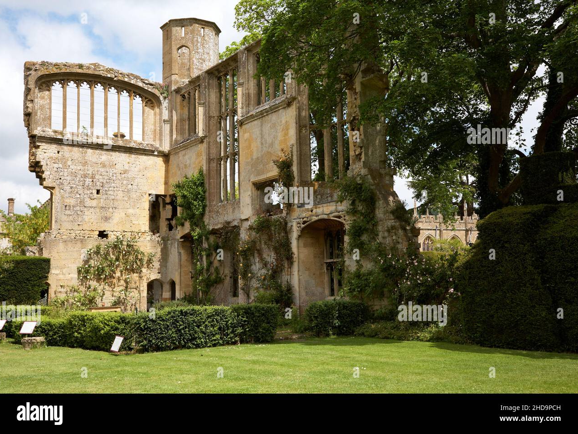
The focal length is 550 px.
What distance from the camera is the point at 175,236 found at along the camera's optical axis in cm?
2458

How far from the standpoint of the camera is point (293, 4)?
14.0 meters

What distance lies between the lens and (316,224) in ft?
57.5

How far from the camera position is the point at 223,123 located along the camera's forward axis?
23.0 meters

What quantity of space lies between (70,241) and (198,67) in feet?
33.2

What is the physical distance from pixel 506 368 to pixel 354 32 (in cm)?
920

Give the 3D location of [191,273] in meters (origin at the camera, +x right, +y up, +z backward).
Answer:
(-4.27, -2.44, -24.03)

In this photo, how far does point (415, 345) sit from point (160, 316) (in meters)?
5.23

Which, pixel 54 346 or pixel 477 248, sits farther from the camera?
pixel 54 346

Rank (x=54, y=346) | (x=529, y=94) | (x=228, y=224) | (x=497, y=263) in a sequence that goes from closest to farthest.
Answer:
(x=497, y=263) < (x=54, y=346) < (x=529, y=94) < (x=228, y=224)

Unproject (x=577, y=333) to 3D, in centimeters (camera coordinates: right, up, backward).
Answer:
(489, -198, -935)

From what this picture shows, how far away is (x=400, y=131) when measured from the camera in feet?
51.2

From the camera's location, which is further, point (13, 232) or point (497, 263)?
point (13, 232)

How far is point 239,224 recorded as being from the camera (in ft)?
67.8

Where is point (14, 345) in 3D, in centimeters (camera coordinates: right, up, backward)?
(-698, -326, -1402)

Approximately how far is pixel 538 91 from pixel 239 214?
10983 mm

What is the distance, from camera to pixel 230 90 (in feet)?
73.9

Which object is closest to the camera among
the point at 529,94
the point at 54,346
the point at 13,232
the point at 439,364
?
the point at 439,364

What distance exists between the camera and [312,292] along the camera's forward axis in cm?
1759

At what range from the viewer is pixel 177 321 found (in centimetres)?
1146

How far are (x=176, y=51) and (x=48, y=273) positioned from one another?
1179 centimetres

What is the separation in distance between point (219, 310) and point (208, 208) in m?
10.9
